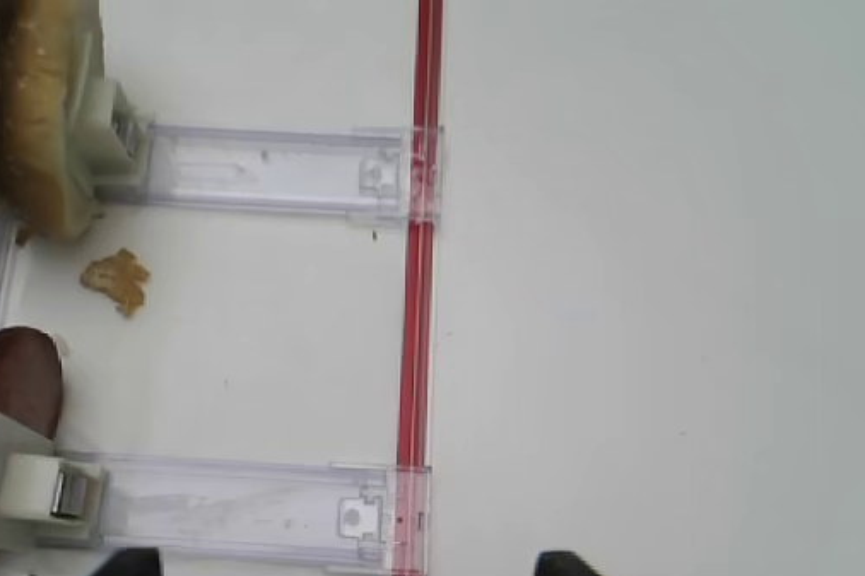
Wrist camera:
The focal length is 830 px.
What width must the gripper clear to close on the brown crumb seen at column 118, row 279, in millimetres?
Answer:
24 millimetres
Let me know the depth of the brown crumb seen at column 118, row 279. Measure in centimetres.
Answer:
31.8 centimetres
